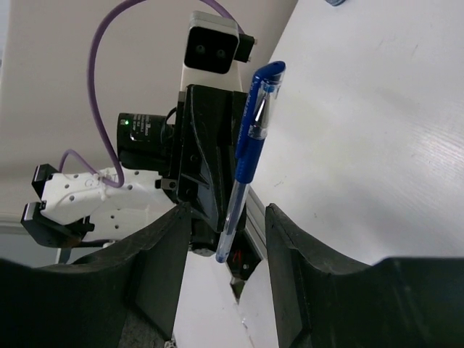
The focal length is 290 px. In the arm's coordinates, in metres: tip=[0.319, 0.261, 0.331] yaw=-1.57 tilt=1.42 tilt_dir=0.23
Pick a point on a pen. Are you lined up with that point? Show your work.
Pen: at (246, 171)
Spot straight below the gripper: right of the picture
Gap right in the picture ≈ 0.016 m (measured in the arm's xy plane; from this camera angle, the point appears left of the landing spot)
Gap up in the picture ≈ 0.015 m
Picture right, in the arm's axes = (cos(yaw), sin(yaw)) = (cos(-1.57), sin(-1.57)) = (0.001, -1.000)
Picture up, in the arm's axes = (-sin(yaw), cos(yaw)) = (1.000, 0.001)
Move = gap right × picture right + gap up × picture up = 0.016 × (0.001, -1.000) + 0.015 × (1.000, 0.001) = (0.015, -0.016) m
New position = tip + move = (0.319, 0.261) + (0.015, -0.016) = (0.334, 0.245) m
Distance to move = √(0.015² + (-0.016)²) = 0.022 m
Lined up (within 0.02 m)? 0.022 ≥ 0.02, so no
